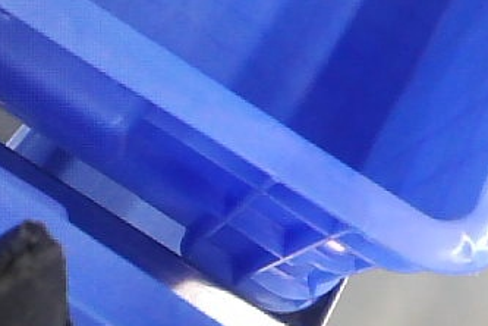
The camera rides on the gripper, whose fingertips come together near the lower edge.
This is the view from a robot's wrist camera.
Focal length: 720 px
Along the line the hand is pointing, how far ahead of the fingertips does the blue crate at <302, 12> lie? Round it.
About 30 centimeters, forward only.
